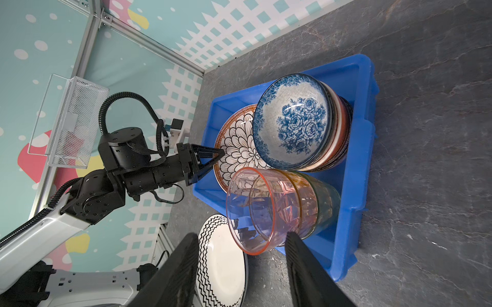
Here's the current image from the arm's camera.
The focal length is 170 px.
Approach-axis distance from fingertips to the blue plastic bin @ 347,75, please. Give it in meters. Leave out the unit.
0.173
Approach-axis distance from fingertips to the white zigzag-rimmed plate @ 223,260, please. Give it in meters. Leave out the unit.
0.203
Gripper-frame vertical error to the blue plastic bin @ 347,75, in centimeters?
6.5 up
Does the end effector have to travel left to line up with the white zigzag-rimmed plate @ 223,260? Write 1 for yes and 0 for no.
1
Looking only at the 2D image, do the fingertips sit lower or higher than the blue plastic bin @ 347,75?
lower
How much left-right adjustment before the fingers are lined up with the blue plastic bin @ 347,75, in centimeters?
13.8 to the right
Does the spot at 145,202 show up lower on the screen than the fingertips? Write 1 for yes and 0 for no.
0
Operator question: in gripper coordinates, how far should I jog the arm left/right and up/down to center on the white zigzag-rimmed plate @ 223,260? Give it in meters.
0.044 to the left / 0.343 down
